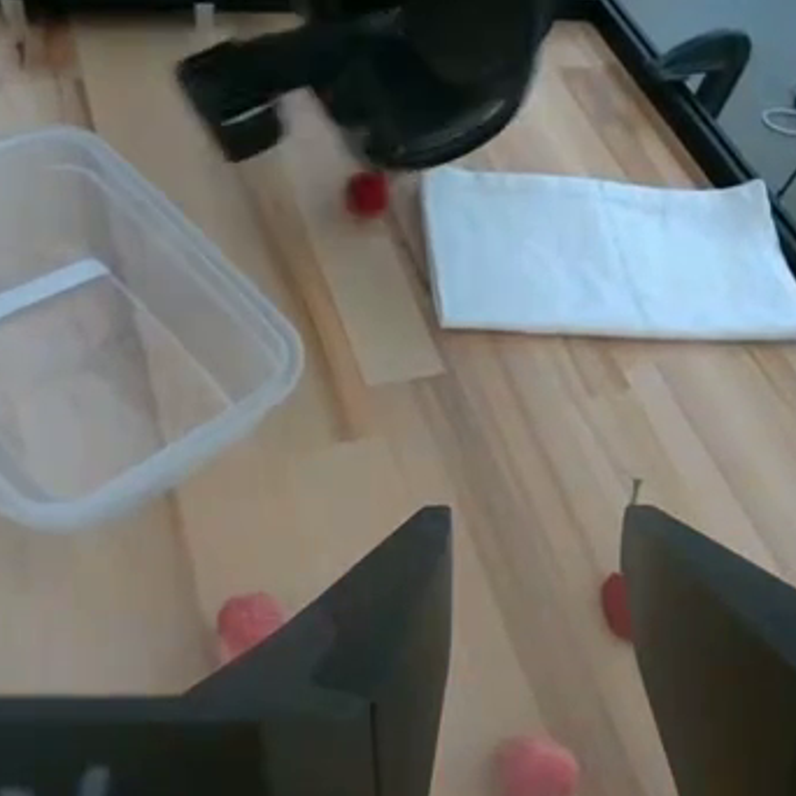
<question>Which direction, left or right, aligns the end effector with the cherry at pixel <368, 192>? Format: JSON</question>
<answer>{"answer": "left"}</answer>
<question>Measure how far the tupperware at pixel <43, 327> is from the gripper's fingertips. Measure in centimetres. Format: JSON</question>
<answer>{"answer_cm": 30.3}</answer>
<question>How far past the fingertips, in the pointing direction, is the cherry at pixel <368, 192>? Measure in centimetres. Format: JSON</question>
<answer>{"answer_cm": 34.2}</answer>
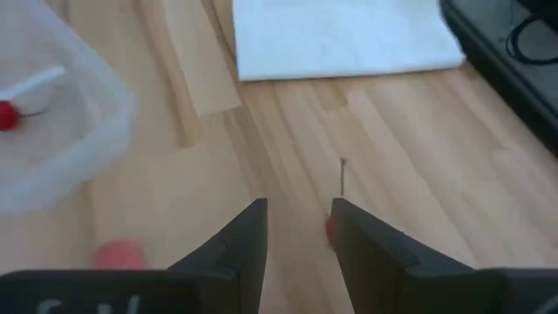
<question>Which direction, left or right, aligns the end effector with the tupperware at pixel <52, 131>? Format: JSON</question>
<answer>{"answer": "left"}</answer>
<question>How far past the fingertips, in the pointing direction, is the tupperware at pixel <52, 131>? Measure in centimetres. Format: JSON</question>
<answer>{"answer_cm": 13.1}</answer>
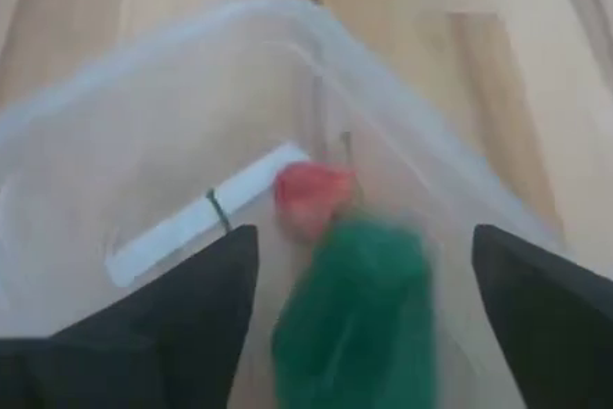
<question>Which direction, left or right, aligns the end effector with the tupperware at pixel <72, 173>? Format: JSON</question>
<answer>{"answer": "left"}</answer>
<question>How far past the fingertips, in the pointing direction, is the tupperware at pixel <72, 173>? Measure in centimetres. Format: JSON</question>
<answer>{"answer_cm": 6.0}</answer>
